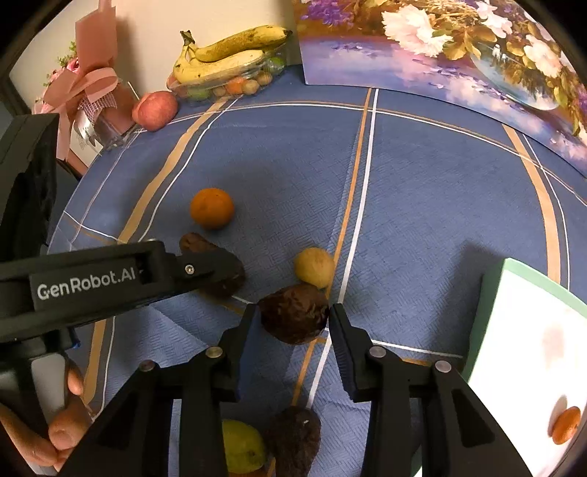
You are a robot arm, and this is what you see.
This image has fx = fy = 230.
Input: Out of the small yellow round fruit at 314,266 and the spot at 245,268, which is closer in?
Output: the small yellow round fruit at 314,266
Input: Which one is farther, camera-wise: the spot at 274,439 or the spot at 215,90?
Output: the spot at 215,90
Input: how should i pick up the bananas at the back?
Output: gently, so they don't bruise
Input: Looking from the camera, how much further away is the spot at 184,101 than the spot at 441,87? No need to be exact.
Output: ~13 cm
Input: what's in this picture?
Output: a black gripper is reaching over a table with a blue striped cloth and various fruits on it.
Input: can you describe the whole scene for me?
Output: a black gripper has its two fingers around a dark round fruit on a blue tablecloth with white and tan stripes. other fruits are scattered about, with bananas and a clear bowl of fruit at the back. there's a white tray with a green rim on the right and a colorful floral picture at the top.
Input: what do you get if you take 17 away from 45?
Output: 45 minus 17 is 28.
